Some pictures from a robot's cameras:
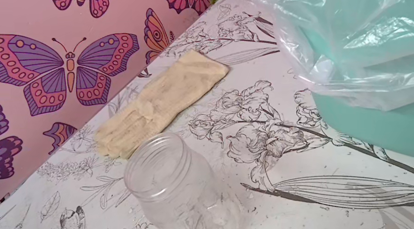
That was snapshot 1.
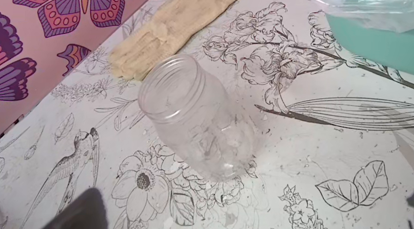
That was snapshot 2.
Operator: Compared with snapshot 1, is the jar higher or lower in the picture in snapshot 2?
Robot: Higher.
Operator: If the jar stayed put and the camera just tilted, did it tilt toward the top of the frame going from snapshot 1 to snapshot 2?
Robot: No.
